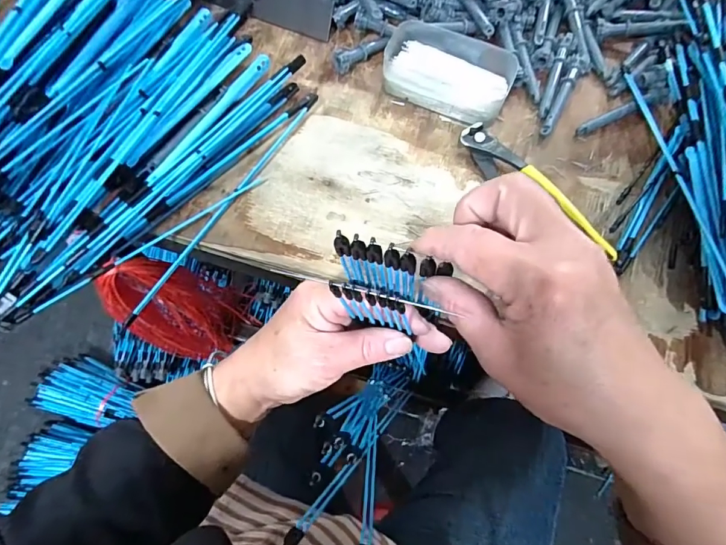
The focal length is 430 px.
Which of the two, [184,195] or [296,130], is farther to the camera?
[296,130]

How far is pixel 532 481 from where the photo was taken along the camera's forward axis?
440mm

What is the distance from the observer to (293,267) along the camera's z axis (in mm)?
358

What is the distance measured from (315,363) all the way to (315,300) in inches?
1.43

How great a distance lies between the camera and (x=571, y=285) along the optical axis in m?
0.157

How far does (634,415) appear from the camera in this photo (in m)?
0.161

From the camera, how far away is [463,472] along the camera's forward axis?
457 millimetres

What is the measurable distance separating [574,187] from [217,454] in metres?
0.361

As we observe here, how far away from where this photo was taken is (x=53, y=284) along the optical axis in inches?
12.69

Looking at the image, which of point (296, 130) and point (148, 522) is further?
point (296, 130)

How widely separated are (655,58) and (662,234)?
20.1 cm

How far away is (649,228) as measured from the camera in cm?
37.2

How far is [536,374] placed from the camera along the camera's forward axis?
16.7 cm

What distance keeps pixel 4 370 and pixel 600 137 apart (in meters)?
1.394

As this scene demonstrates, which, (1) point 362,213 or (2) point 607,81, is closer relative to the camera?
(1) point 362,213

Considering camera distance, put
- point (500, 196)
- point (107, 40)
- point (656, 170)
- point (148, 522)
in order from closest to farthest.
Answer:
point (500, 196) → point (148, 522) → point (107, 40) → point (656, 170)

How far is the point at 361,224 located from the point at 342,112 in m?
0.123

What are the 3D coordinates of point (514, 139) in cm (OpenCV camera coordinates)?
(14.4, -12.6, 41.0)

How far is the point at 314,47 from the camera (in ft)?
1.462

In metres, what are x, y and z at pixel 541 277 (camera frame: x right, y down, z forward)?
(0.066, 0.002, 0.159)

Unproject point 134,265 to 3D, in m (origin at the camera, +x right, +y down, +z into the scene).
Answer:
(-0.285, -0.009, 0.538)

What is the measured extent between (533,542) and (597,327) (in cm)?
36.3

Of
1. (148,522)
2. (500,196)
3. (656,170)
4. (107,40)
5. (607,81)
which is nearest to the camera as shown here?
(500,196)
